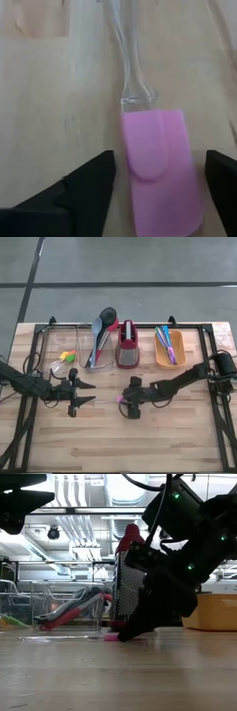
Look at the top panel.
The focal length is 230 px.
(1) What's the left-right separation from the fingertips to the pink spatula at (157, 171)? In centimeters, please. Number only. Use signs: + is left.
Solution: 0.5
